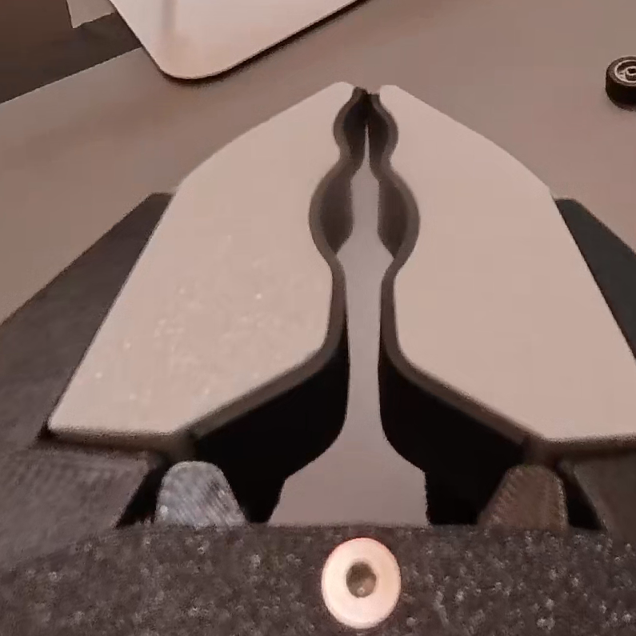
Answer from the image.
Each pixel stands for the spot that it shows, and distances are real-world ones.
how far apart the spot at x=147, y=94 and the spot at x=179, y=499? Approximately 302 millimetres.
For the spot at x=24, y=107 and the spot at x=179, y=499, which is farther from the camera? The spot at x=24, y=107.
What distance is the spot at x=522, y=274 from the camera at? Approximately 82 millimetres.
